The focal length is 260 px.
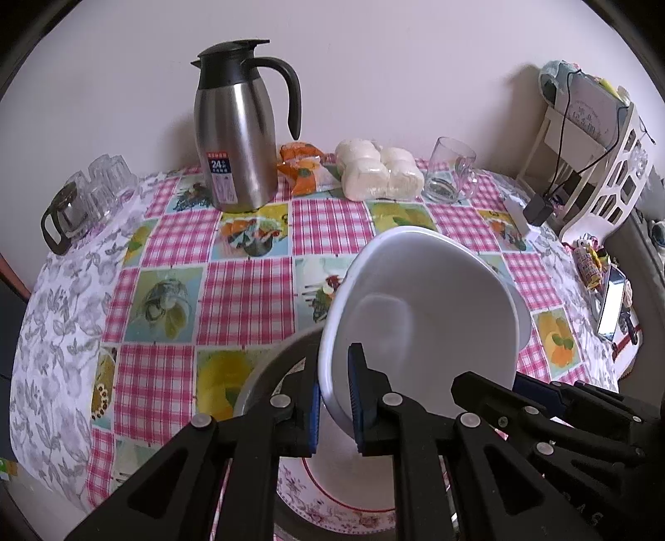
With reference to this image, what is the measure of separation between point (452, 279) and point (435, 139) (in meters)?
0.55

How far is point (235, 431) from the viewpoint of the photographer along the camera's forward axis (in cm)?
6.7

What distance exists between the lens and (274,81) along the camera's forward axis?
14.67 inches

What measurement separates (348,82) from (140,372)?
60.8 cm

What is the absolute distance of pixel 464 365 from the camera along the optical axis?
0.14 metres

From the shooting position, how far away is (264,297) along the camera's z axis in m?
0.31

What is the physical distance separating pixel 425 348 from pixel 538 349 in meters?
0.30

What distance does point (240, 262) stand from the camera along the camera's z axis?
1.109 ft

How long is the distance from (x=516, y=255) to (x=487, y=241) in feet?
0.24

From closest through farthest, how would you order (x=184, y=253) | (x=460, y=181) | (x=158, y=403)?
(x=158, y=403), (x=184, y=253), (x=460, y=181)

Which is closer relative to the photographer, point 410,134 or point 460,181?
point 460,181

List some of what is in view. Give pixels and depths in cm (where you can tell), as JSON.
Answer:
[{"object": "large white bowl", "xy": [419, 316], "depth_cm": 16.5}, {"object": "steel thermos jug", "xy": [239, 129], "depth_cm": 28.5}, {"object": "glass mug", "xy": [451, 170]}]

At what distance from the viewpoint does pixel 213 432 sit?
6.2 cm

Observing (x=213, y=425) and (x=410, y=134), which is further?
(x=410, y=134)

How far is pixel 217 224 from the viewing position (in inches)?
14.75

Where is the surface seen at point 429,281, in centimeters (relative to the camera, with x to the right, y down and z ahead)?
(6.0, -0.3, 14.9)

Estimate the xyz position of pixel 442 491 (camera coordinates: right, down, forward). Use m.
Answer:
(0.025, 0.047, 0.040)

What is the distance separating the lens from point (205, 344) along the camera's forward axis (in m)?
0.27
